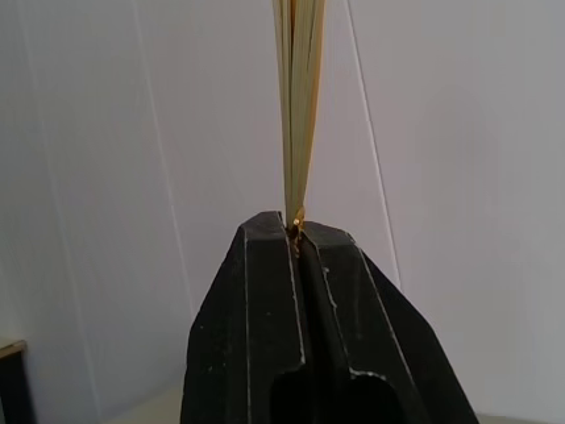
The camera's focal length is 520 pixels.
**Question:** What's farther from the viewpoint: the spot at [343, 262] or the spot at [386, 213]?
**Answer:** The spot at [386, 213]

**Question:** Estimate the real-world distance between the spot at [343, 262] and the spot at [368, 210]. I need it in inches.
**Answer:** 24.4 in

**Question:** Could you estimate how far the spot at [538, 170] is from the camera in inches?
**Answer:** 22.5 in

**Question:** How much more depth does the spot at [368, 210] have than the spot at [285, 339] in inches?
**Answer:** 24.6 in

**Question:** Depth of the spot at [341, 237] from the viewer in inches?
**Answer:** 3.2 in

